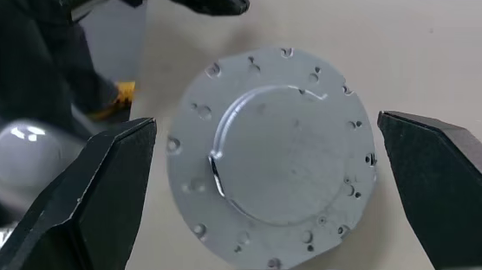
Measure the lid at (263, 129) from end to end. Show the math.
True size ≈ 8.0 cm
Edge pixels: (243, 52), (298, 264)
Size in pixels = √((298 - 243)² + (264 - 52)²) = 219 px
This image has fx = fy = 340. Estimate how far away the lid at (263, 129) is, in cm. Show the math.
Distance from the camera = focal length · true size / size in pixels = 340 · 8.0 / 219 = 12.4 cm
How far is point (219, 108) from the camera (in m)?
0.12
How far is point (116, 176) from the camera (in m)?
0.07
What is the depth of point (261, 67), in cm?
12.9
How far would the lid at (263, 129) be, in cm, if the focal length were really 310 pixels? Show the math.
Distance from the camera = focal length · true size / size in pixels = 310 · 8.0 / 219 = 11.3 cm
